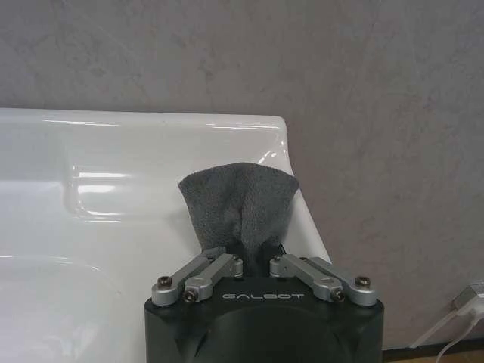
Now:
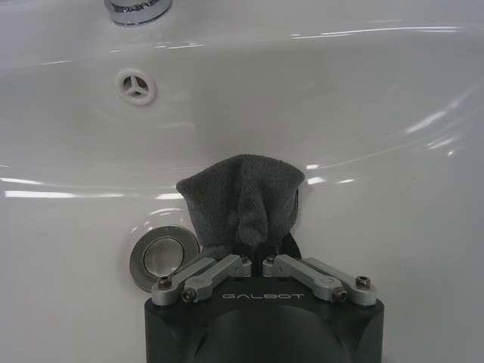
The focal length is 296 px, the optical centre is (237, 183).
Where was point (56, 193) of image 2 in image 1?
out of view
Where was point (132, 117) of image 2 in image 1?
out of view
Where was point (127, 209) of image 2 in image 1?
out of view
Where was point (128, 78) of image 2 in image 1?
out of view
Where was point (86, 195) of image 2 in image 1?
out of view
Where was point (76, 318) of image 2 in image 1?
out of view
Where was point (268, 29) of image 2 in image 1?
out of view
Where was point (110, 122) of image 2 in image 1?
out of view
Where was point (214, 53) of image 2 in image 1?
out of view
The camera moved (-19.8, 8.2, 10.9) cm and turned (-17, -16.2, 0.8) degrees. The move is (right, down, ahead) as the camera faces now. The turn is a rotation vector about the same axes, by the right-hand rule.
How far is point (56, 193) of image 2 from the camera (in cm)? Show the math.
In image 1: out of view, so can't triangulate
Depth by eye ≈ 27.4 cm
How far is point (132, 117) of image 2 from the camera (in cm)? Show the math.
In image 1: out of view, so can't triangulate
Depth by eye ≈ 22.9 cm
